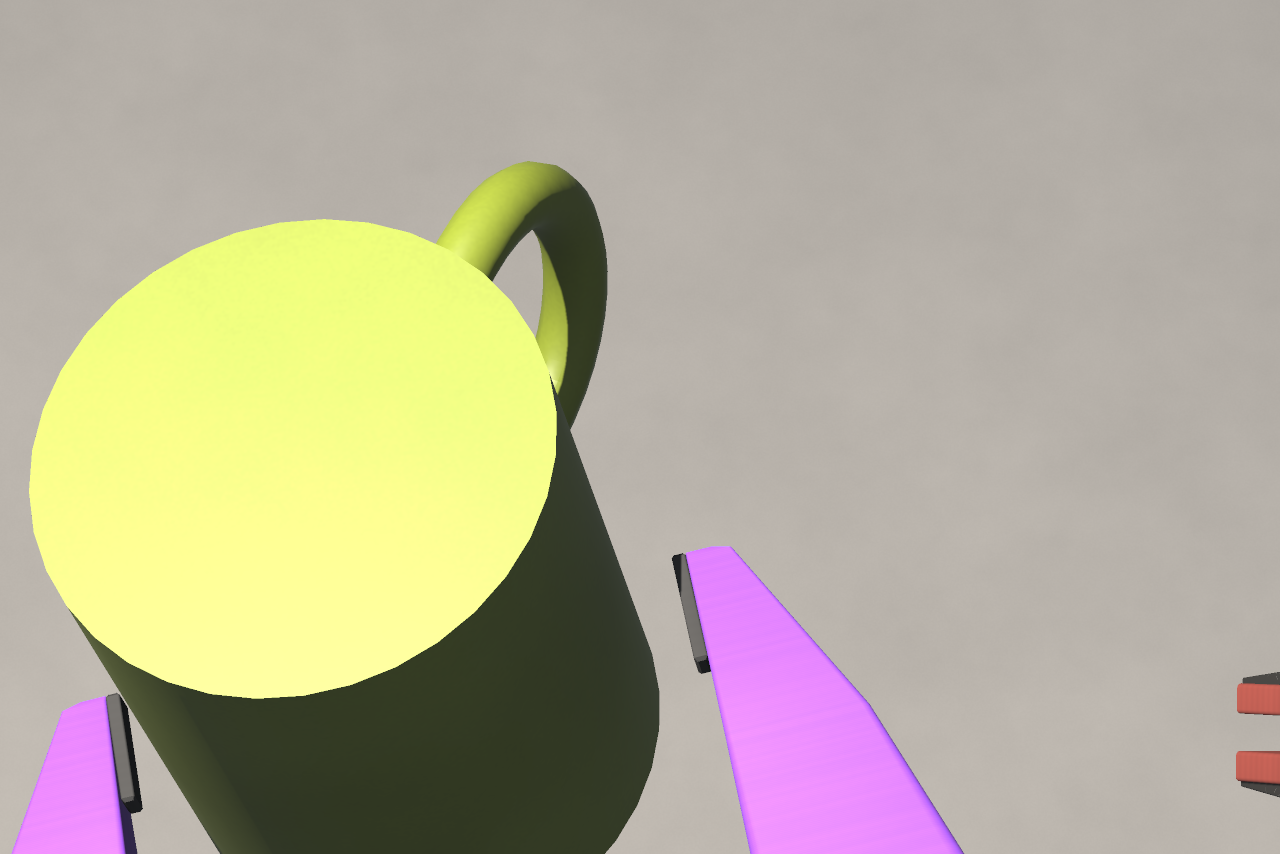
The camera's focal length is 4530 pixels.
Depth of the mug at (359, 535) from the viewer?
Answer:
24.1 inches.
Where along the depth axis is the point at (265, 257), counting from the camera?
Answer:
25.0 inches.
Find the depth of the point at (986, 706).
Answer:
72.6 inches.
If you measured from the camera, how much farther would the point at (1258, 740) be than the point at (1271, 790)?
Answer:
36.6 inches.
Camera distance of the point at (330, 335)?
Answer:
24.7 inches.
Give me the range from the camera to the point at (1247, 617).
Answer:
73.3 inches.
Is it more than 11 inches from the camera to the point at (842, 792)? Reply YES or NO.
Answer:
YES.
